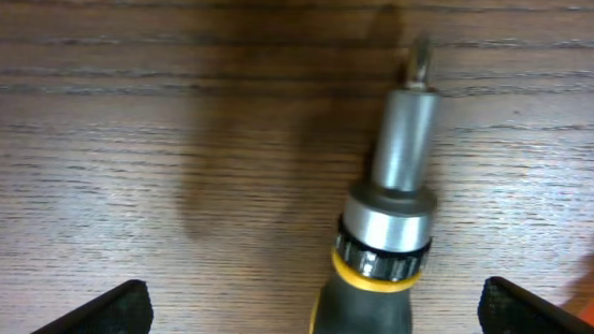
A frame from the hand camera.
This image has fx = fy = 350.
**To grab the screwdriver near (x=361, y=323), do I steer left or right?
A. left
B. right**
B

